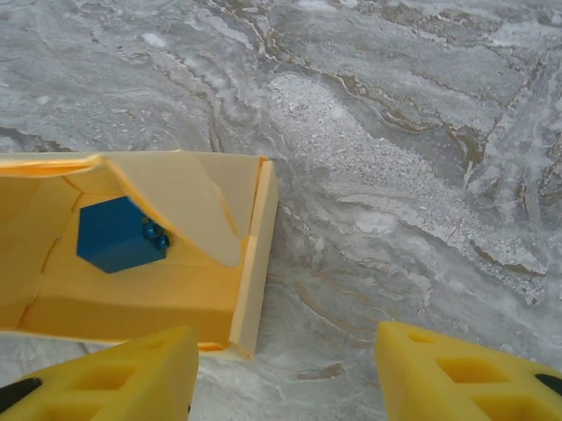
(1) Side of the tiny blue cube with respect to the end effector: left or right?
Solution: Left.
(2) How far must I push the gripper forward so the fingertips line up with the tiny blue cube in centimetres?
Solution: ~9.3 centimeters.
